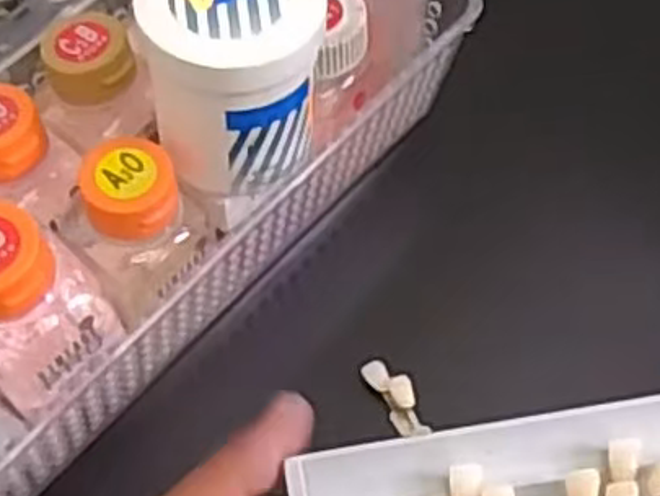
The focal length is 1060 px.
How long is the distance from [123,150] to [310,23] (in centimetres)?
7.2

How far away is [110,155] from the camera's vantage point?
0.326 metres

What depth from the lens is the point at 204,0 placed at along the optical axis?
0.306 metres

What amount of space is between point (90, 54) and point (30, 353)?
0.102m

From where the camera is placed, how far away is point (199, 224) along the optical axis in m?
0.350

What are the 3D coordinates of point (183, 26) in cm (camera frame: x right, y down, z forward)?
(-4.2, -6.3, 29.9)

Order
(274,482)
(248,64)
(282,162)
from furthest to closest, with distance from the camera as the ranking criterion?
(282,162)
(248,64)
(274,482)

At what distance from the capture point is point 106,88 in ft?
1.160

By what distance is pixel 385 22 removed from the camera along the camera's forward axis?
394 millimetres

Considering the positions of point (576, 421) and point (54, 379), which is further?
point (54, 379)

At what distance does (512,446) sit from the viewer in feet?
0.861

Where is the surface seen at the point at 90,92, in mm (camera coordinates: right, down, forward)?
(-80, -52, 351)

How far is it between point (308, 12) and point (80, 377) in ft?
0.416

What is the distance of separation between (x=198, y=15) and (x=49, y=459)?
0.144 m

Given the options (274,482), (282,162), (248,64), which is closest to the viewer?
(274,482)

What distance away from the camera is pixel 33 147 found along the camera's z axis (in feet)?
1.099

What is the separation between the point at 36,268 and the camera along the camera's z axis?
0.923 feet

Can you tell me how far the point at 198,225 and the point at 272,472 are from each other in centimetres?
11.6

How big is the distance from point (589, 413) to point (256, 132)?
5.08 inches

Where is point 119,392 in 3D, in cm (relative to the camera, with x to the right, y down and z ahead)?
(-6.8, 4.7, 34.2)

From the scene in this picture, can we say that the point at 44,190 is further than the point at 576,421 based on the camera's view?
Yes

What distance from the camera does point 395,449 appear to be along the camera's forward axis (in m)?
0.261

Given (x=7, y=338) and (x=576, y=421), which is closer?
(x=576, y=421)
